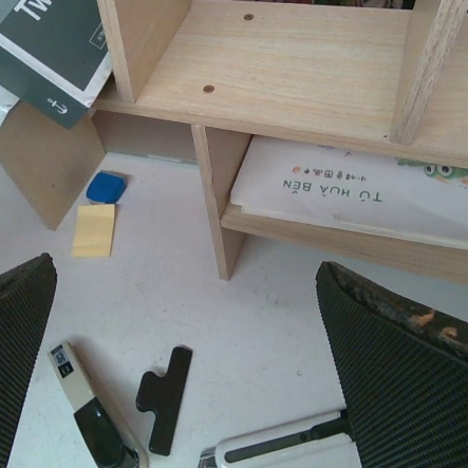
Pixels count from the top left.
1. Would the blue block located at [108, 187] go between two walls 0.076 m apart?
yes
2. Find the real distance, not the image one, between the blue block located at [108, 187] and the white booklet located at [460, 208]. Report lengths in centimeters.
approx 41.3 cm
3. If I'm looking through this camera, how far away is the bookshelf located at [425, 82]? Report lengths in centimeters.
About 21.0 cm from the camera.
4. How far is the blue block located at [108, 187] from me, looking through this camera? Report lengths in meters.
The blue block located at [108, 187] sits about 0.579 m away.
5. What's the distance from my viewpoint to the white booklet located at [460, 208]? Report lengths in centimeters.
The depth is 33.5 cm.
